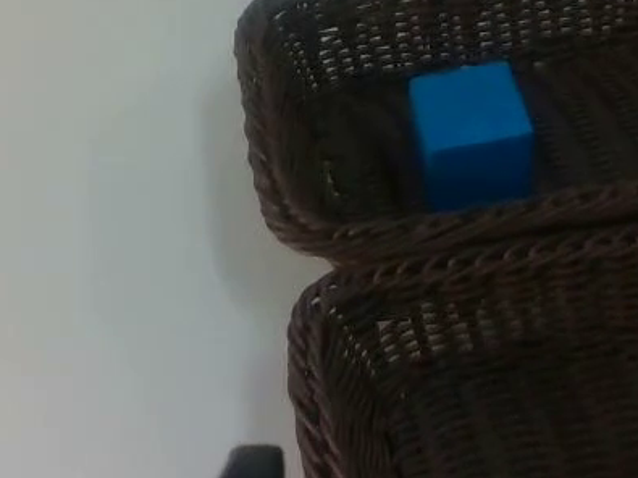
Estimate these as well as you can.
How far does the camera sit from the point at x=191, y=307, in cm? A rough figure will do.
49

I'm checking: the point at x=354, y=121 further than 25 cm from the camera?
yep

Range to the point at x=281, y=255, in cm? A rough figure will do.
50

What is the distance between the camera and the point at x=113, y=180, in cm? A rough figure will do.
55

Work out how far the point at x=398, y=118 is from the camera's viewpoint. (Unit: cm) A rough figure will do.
55

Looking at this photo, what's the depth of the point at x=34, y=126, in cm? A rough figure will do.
58

